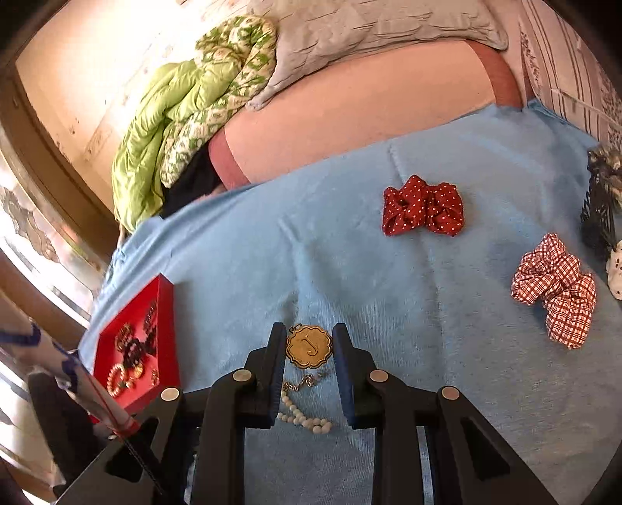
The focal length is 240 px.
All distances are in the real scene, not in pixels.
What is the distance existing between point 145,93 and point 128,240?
536 mm

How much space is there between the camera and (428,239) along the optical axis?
217mm

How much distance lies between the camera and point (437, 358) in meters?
0.149

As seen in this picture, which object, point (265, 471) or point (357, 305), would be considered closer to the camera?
point (265, 471)

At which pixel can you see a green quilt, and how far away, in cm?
(175, 117), 49.3 cm

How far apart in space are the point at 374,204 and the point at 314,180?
152 mm

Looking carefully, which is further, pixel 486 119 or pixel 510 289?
pixel 486 119

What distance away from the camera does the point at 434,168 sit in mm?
280

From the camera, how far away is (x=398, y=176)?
30.2cm

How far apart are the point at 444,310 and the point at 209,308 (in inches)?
11.12

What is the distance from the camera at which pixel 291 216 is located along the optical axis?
0.356 m

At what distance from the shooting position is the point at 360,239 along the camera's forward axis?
260 mm

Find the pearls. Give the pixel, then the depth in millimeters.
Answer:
(303, 418), 160 millimeters

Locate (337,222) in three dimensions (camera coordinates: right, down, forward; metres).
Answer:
(0.038, -0.059, 0.298)

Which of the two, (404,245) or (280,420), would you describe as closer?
(280,420)

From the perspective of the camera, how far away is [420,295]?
0.189 meters

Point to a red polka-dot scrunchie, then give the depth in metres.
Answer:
[421,205], 0.205 metres

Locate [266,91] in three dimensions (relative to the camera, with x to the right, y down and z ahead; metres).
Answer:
(-0.087, -0.382, 0.408)

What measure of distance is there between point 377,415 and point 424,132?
46.8cm

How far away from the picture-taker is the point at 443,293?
0.584 ft

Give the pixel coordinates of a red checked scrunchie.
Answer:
(556, 289)
